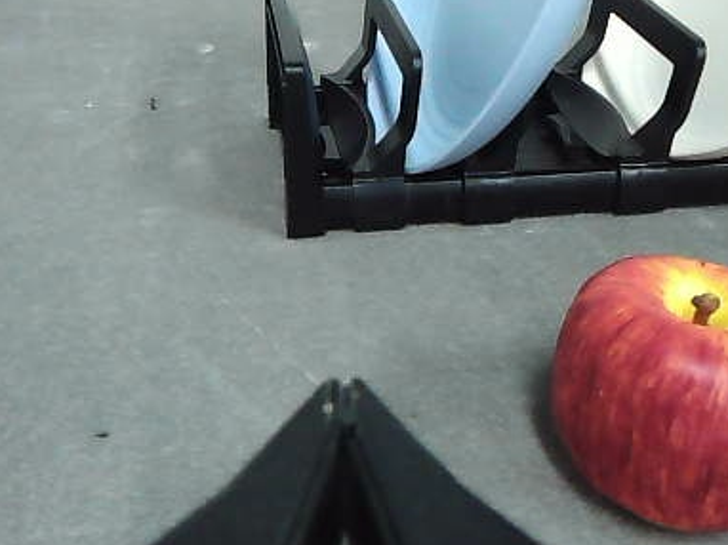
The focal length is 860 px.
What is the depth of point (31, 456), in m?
0.271
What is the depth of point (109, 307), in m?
0.332
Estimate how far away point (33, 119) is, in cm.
46.2
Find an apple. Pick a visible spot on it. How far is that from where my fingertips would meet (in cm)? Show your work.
Where the fingertips would meet: at (341, 408), depth ≈ 13.3 cm
Apple: at (694, 370), depth ≈ 22.0 cm
Ahead = object depth - fingertip depth = 22.0 - 13.3 = 8.7 cm
Right of the fingertips ≈ 8.9 cm
Down from the fingertips ≈ 0.8 cm
Total distance = √(ahead² + right² + down²) = √(8.7² + 8.9² + 0.8²) = 12.5 cm
